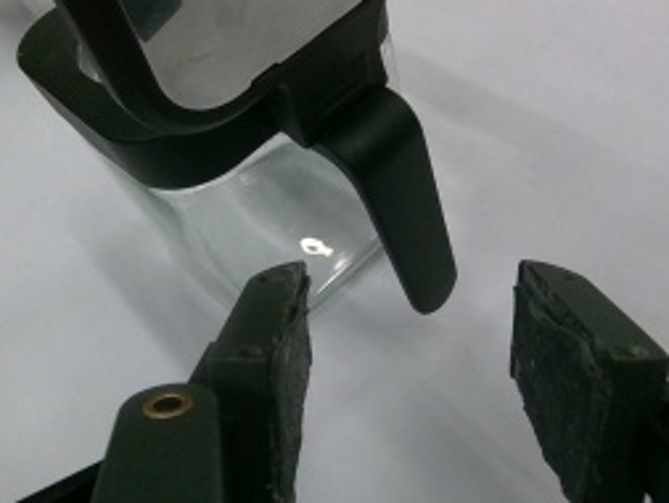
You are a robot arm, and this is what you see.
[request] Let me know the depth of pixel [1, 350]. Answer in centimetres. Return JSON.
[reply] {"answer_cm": 19.8}
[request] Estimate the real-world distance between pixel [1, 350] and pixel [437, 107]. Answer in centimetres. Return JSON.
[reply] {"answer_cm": 17.7}
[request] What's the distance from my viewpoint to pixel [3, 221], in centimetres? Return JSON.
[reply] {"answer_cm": 23.9}
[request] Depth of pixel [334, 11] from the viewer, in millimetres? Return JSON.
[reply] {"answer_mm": 95}
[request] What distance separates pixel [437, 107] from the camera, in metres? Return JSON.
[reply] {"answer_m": 0.219}
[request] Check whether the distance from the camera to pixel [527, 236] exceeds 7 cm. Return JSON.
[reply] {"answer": true}
